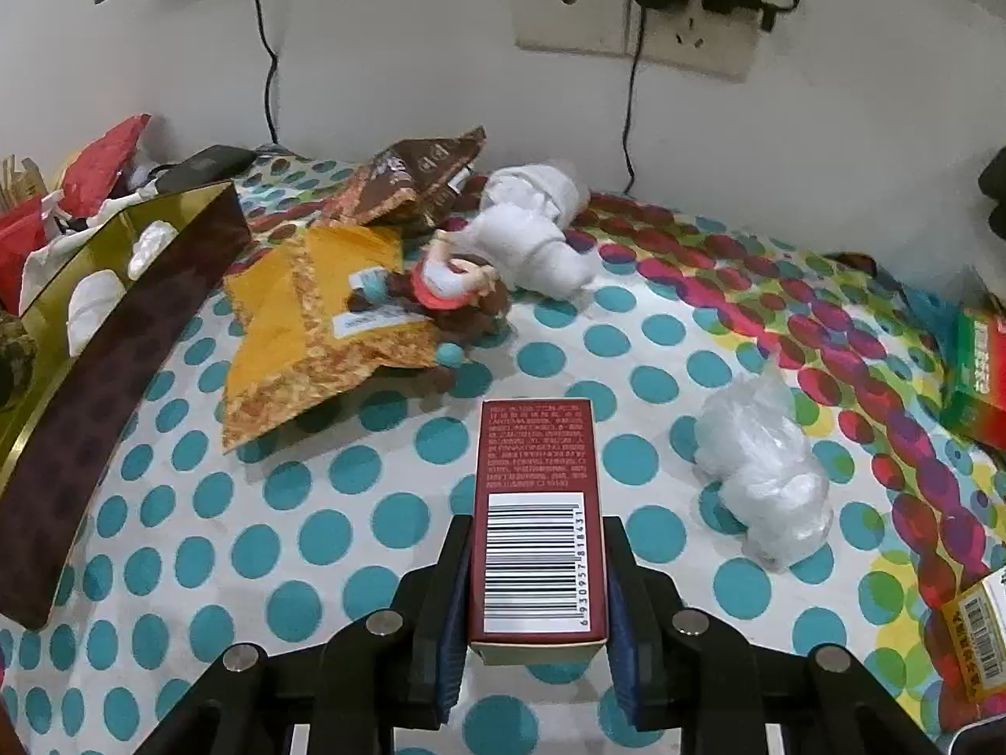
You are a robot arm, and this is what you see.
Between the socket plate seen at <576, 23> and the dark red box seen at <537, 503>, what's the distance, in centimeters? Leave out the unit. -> 34
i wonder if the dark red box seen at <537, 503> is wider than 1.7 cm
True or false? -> true
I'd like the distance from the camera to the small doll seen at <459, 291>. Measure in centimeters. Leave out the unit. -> 19
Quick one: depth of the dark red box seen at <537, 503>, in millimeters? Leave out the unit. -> 106
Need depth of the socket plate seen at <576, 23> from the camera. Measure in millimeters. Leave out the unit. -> 263
